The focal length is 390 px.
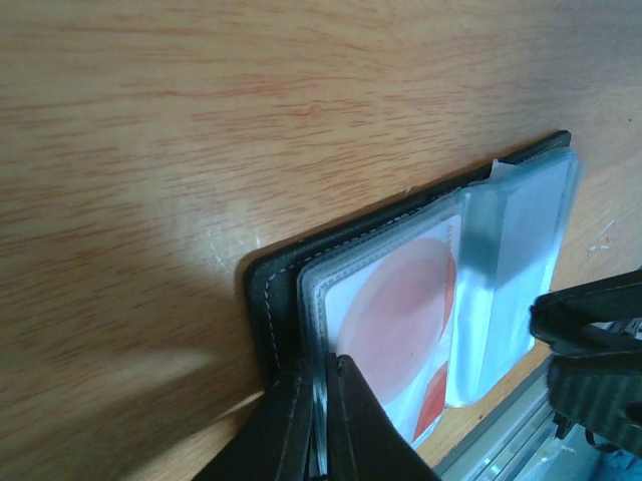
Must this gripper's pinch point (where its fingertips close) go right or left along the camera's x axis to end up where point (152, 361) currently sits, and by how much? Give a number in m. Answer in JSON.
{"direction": "left", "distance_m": 0.033}

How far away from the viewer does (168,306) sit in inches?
2.93

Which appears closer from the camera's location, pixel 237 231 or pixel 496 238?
pixel 237 231

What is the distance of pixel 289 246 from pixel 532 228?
0.329 feet

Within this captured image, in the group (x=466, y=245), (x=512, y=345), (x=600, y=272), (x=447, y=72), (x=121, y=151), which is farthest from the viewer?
(x=600, y=272)

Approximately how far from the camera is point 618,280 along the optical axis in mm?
114

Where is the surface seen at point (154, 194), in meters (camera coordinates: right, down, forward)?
(-0.028, -0.007, 0.066)

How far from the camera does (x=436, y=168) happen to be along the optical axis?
4.56 inches

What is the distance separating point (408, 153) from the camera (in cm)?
10.5

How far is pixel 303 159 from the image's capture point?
84mm

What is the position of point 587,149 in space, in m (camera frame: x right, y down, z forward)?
(0.133, -0.043, 0.192)

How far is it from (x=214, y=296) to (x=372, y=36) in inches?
2.57

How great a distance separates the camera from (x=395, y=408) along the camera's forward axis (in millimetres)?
120

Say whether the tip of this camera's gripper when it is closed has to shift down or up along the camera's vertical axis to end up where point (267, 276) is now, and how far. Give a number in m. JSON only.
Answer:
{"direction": "up", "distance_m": 0.026}

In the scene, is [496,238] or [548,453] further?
[548,453]

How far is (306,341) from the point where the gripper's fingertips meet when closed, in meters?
0.011

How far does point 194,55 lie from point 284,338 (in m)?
0.061

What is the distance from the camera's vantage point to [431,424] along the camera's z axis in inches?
5.65

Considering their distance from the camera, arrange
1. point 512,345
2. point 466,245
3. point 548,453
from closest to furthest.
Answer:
1. point 466,245
2. point 512,345
3. point 548,453

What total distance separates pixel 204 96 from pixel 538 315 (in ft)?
0.379

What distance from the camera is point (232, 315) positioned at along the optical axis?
0.278ft

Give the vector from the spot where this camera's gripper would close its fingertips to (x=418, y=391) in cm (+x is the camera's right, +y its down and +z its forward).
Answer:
(3.2, 1.6, 3.2)

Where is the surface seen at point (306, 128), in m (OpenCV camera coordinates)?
(-0.002, -0.023, 0.082)

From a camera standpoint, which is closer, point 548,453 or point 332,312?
point 332,312

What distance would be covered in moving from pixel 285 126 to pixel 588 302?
0.104 metres

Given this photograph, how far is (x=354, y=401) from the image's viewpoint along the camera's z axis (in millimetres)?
70

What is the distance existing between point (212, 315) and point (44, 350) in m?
0.029
